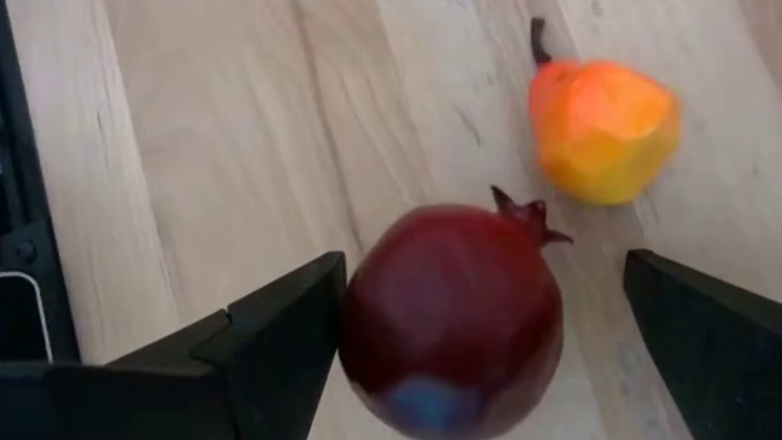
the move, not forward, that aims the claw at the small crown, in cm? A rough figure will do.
Right 1 cm, up 1 cm.

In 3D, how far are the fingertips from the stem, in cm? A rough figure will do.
6 cm.

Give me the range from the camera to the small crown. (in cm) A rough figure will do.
12 cm.

